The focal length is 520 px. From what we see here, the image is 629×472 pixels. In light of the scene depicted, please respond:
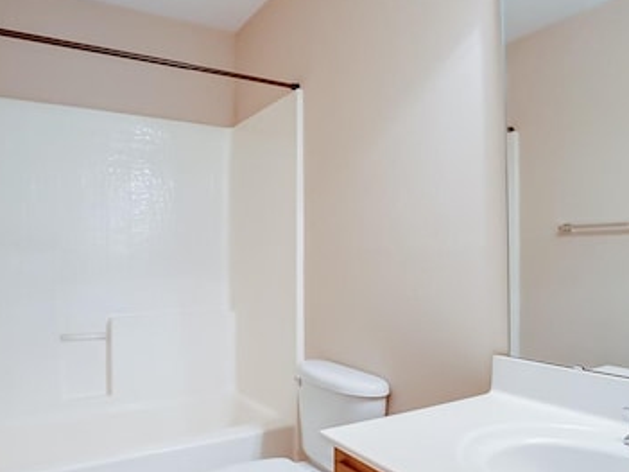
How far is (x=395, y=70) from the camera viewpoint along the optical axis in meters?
1.78

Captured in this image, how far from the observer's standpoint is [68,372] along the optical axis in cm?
264

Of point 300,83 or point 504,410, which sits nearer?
point 504,410

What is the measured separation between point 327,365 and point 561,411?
3.28ft

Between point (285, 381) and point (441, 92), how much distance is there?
4.87ft

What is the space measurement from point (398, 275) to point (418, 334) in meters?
0.21

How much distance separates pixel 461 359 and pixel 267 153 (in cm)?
155

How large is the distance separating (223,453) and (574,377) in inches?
59.8

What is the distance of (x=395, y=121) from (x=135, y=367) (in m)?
1.90

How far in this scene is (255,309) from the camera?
2754 millimetres

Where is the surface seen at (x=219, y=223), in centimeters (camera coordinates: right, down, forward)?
(-56, -7, 309)

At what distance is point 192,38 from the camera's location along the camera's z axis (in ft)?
10.1

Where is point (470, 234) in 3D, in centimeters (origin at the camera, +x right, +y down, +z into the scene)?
(46, 0, 148)

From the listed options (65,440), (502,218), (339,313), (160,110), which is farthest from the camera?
(160,110)

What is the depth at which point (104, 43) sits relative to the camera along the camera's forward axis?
287 centimetres

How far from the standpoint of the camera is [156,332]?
283 centimetres

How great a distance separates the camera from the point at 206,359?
294 centimetres

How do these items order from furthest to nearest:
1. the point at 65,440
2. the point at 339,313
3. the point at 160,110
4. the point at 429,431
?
the point at 160,110 > the point at 65,440 > the point at 339,313 > the point at 429,431

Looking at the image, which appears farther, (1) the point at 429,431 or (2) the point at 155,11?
(2) the point at 155,11

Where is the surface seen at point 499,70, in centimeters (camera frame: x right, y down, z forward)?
(51, -45, 142)

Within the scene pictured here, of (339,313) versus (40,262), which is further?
(40,262)

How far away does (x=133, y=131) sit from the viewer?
2.86 metres

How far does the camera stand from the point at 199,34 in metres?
3.10
